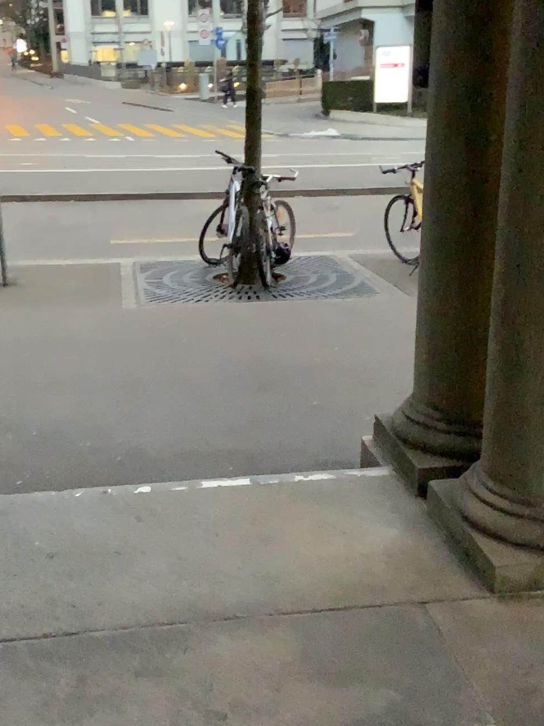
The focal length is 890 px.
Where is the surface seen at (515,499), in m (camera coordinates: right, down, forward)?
(0.73, 0.41, 2.72)

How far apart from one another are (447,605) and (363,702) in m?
0.51

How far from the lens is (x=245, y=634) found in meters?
2.41

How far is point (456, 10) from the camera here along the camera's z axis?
2.93 meters

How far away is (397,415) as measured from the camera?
3.39m

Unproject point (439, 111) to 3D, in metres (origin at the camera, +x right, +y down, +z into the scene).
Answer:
(0.56, -0.84, 3.04)

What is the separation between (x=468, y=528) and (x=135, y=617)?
1.02m

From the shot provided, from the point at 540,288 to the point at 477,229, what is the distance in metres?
0.68

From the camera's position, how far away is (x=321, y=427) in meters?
4.45

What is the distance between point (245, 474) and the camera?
13.0 ft

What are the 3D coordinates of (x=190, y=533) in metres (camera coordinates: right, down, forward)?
(-0.27, 0.57, 2.97)

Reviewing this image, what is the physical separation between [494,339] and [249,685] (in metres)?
1.19

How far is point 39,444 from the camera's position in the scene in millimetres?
4170

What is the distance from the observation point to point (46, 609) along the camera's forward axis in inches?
99.2

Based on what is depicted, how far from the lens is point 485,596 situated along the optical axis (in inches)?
102

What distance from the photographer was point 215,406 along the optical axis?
4.64 m
